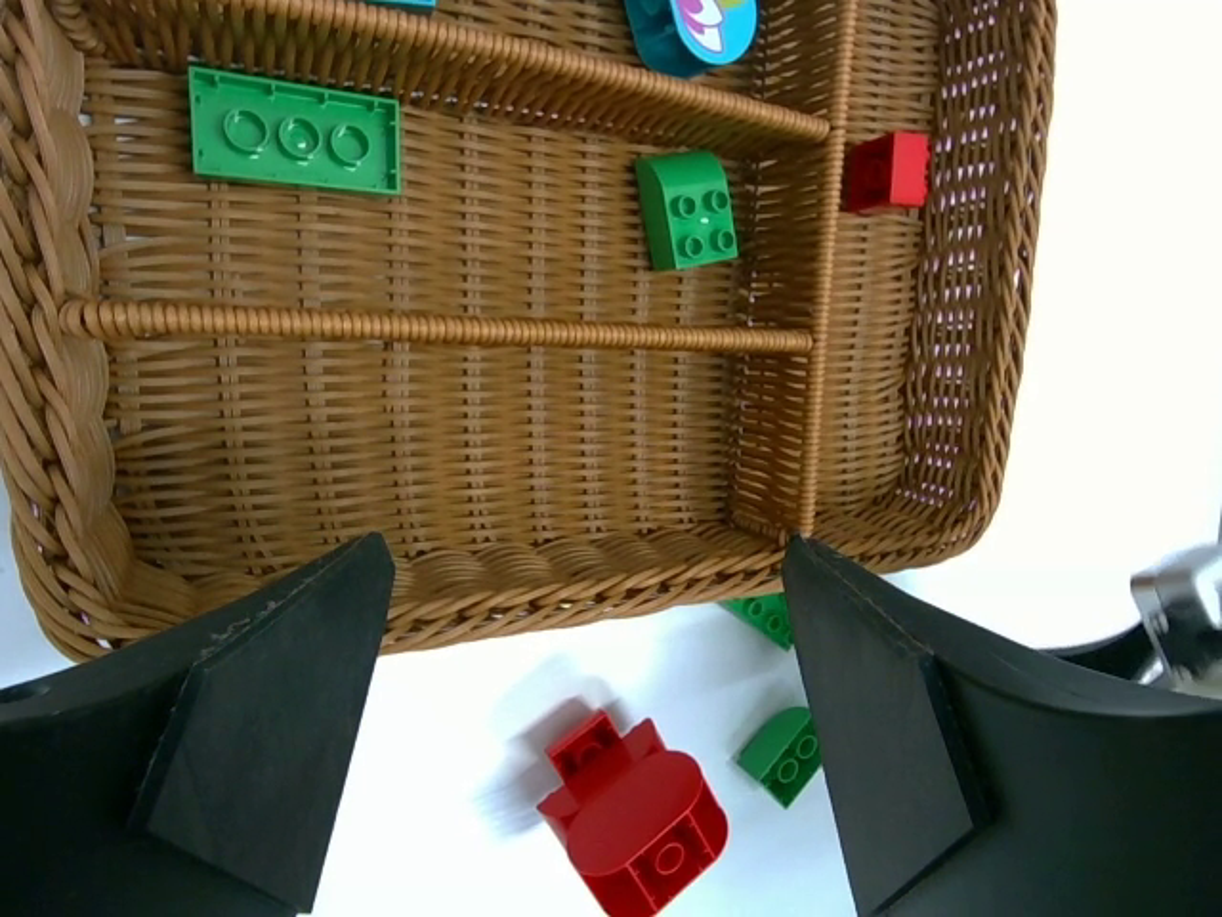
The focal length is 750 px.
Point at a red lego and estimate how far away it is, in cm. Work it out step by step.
Pixel: (638, 820)
Edges: (567, 853), (696, 764)
Span in the image = sqrt((696 - 567)^2 + (853 - 764)^2) = 157 px
True span ≈ 6.2 cm
Distance from the camera = focal length * true span / span in the image = 750 * 6.2 / 157 = 29.6 cm
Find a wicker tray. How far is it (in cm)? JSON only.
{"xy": [256, 373], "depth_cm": 25.9}
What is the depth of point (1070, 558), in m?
0.515
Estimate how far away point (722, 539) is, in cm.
33.4
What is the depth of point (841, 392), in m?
0.382
